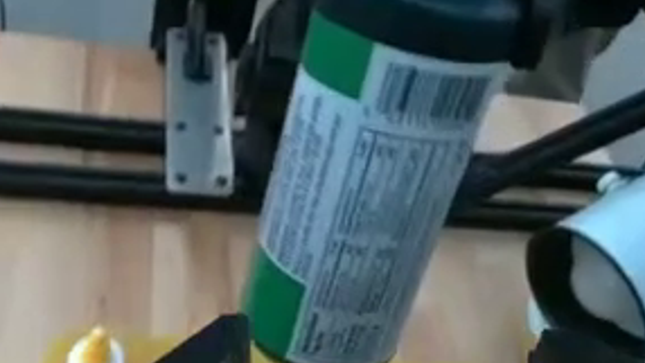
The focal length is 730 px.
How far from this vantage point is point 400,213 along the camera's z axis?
0.380 ft

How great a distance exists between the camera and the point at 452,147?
113mm

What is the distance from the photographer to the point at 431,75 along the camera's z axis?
105 millimetres

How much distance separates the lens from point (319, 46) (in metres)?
0.111

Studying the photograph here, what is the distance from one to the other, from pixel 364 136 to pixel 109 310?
1.343 feet

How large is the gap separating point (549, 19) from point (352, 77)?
3.2 cm

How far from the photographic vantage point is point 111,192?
1.749 feet

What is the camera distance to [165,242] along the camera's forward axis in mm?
529

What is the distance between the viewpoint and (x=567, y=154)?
56.3cm

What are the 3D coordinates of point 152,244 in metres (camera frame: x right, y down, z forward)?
(-0.122, 0.046, 0.524)

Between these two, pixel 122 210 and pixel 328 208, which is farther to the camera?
pixel 122 210

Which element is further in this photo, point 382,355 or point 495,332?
point 495,332

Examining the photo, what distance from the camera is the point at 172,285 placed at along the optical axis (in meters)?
0.507

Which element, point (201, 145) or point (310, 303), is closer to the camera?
point (310, 303)

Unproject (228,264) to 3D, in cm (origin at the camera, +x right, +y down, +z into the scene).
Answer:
(-6.8, 6.1, 53.2)

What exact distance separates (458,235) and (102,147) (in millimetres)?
295

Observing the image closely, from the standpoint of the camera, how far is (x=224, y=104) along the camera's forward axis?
1.994 ft

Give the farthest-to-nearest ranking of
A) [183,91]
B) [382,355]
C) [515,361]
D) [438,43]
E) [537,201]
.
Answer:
[537,201] → [183,91] → [515,361] → [382,355] → [438,43]

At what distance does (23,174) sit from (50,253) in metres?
0.063

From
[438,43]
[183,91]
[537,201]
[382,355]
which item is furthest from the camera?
[537,201]

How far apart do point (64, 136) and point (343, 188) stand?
48.6 cm

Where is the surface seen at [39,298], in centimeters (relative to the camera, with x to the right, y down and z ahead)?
(-18.4, 7.7, 47.4)
